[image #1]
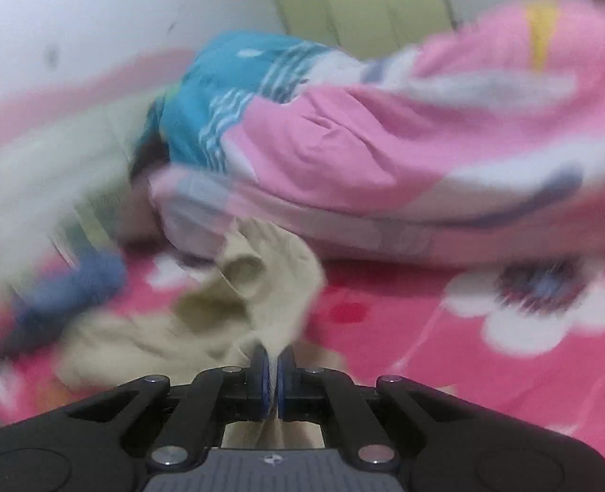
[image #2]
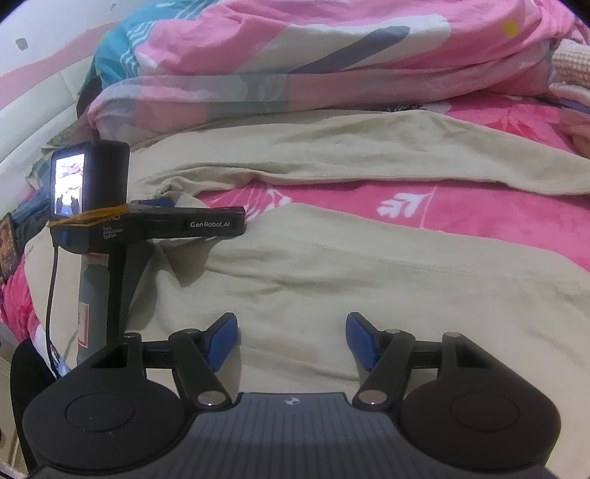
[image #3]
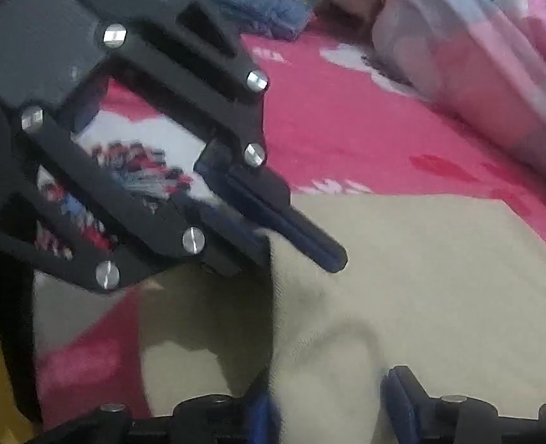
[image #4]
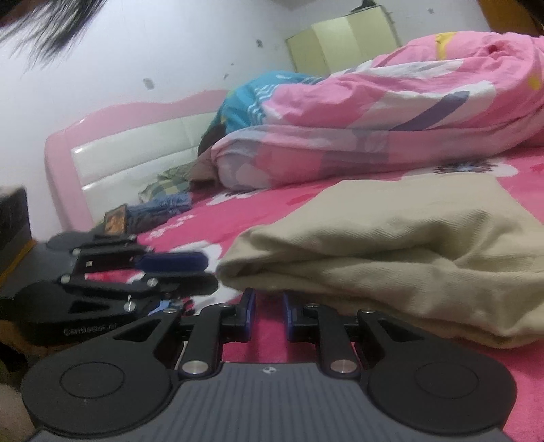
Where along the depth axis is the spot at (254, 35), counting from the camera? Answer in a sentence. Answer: It's about 1785 mm away.
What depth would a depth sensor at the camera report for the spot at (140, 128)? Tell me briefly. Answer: Somewhere near 1113 mm.
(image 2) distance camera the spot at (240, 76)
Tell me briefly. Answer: Approximately 374 mm.
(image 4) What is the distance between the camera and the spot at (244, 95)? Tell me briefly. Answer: 715 mm.
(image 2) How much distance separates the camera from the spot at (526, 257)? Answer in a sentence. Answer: I'd say 154 mm.
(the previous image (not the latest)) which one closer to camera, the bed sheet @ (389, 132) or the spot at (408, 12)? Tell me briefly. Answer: Closer: the bed sheet @ (389, 132)
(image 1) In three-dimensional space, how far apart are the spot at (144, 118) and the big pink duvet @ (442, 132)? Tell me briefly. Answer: 1171 mm
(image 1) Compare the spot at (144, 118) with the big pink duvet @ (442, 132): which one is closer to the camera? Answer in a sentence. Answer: The big pink duvet @ (442, 132) is the nearer one.
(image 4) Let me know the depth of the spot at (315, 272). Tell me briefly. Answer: 133 mm or so.
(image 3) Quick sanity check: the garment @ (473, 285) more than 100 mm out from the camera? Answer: yes
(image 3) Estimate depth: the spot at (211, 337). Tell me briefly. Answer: About 174 mm.
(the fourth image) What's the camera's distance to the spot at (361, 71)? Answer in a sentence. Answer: It's 495 mm away.
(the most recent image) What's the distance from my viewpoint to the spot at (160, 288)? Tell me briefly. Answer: 157 mm or so.
